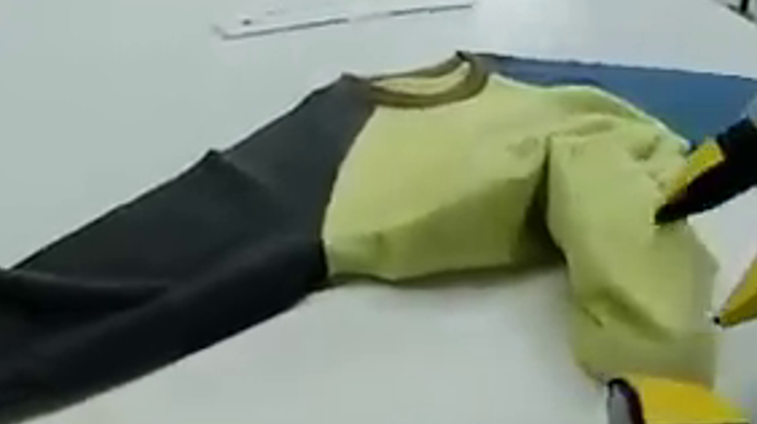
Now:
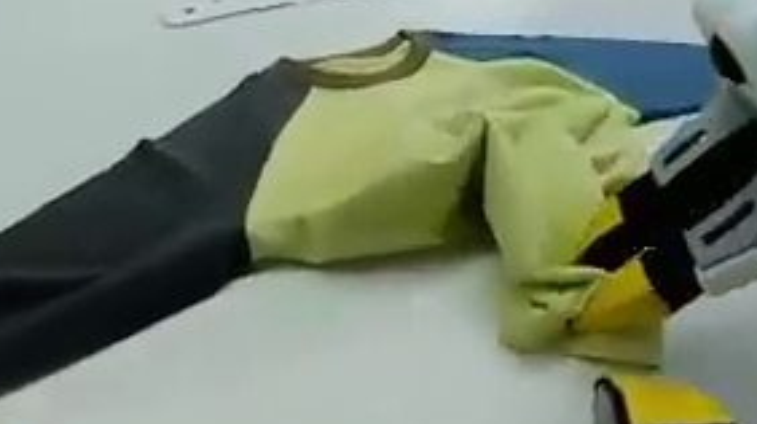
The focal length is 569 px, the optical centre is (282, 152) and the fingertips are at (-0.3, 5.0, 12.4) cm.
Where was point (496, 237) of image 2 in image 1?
[566, 258]
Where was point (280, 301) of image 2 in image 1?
[354, 317]
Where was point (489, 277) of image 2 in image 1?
[557, 297]
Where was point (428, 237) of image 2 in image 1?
[499, 256]
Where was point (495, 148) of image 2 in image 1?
[558, 172]
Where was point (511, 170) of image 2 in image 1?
[575, 193]
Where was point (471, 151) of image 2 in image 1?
[535, 174]
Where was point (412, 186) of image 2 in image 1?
[486, 205]
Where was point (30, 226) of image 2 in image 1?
[95, 233]
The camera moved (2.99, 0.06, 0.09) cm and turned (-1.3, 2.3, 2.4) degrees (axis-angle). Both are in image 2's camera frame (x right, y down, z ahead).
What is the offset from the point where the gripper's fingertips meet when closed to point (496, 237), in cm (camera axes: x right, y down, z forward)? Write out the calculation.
In image 1: (566, 258)
Lens distortion: too large to triangulate
Depth: about 26.6 cm
Right of the camera: about 10.6 cm
Down from the camera: about 4.3 cm
Offset = (right, down, depth) - fingertips = (10.6, 4.3, 26.6) - (-0.3, 5.0, 12.4) = (10.9, -0.7, 14.2) cm
Would the fingertips close on that exact spot? no
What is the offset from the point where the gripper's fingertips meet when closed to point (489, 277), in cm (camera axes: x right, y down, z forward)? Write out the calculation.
In image 1: (557, 297)
Lens distortion: too large to triangulate
Depth: about 28.2 cm
Right of the camera: about 11.0 cm
Down from the camera: about 6.7 cm
Offset = (right, down, depth) - fingertips = (11.0, 6.7, 28.2) - (-0.3, 5.0, 12.4) = (11.3, 1.7, 15.8) cm
Would the fingertips close on that exact spot? no
